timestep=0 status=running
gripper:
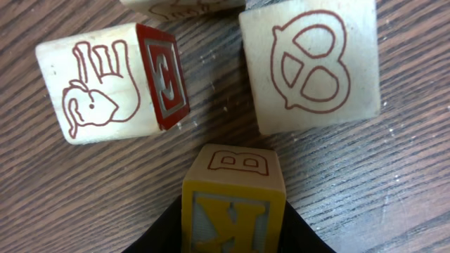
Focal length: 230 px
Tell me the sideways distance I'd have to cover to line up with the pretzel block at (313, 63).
right by 2.1cm
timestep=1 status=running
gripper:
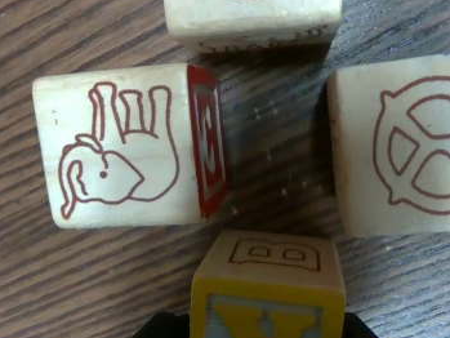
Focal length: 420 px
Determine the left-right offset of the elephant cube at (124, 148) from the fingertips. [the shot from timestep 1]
left by 2.2cm
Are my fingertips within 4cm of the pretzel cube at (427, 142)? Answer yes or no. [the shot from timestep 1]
no
